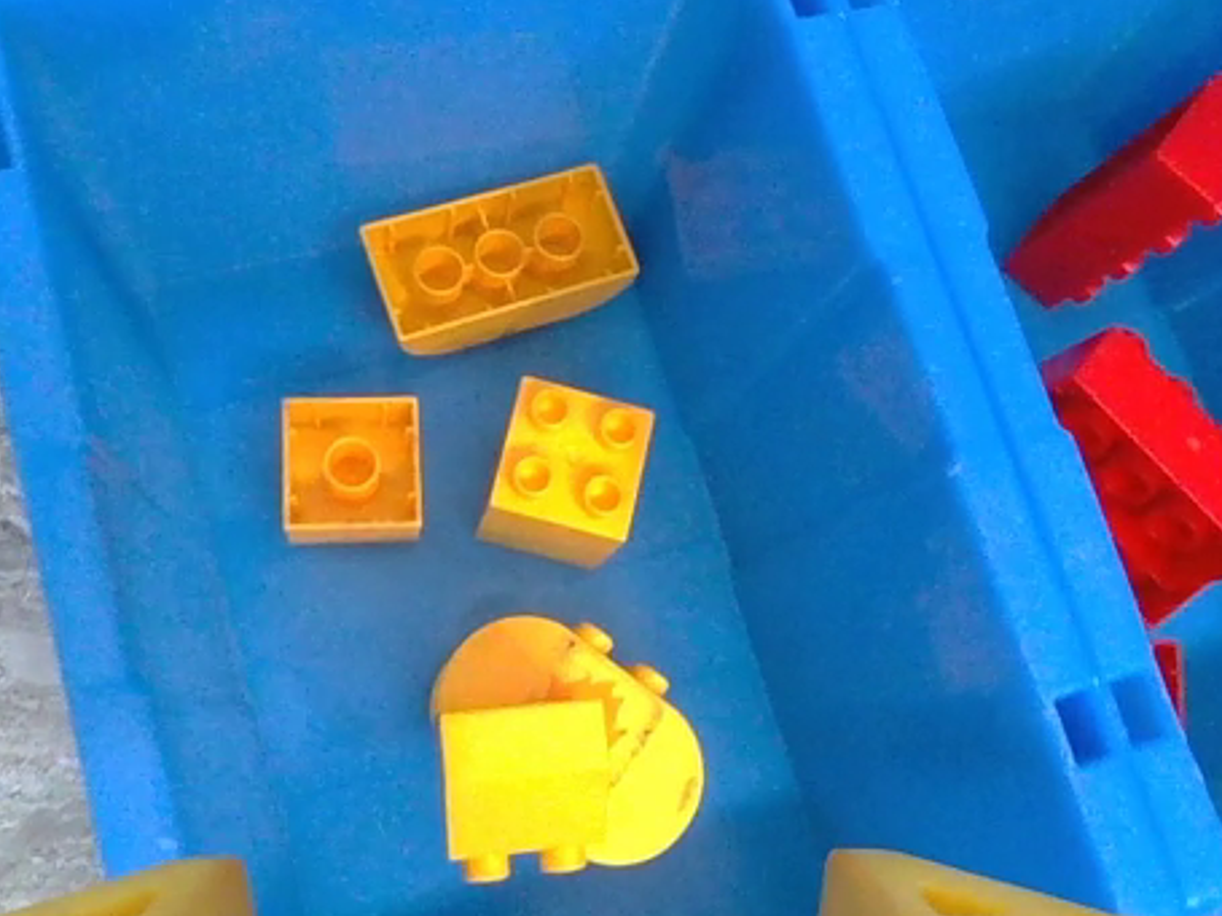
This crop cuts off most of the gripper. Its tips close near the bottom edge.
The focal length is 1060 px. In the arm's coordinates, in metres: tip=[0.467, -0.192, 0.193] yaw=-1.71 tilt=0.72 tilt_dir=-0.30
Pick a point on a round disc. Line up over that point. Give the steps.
Round disc: pixel (667, 785)
Spot straight below the gripper: (447, 848)
Error right in the image ~ 0.049 m
Error up in the image ~ 0.012 m
Image right, in the arm's axes = (cos(yaw), sin(yaw)) = (cos(-1.71), sin(-1.71)) = (-0.139, -0.990)
Image up, in the arm's axes = (-sin(yaw), cos(yaw)) = (0.990, -0.139)
Move = error right * image right + error up * image up = 0.049 * (-0.139, -0.990) + 0.012 * (0.990, -0.139) = (0.005, -0.050) m
New position = tip + move = (0.467, -0.192) + (0.005, -0.050) = (0.472, -0.242) m
Length of the move = sqrt(0.005**2 + (-0.050)**2) = 0.050 m
Lined up to begin with (within 0.02 m)? 0.050 >= 0.02, so no
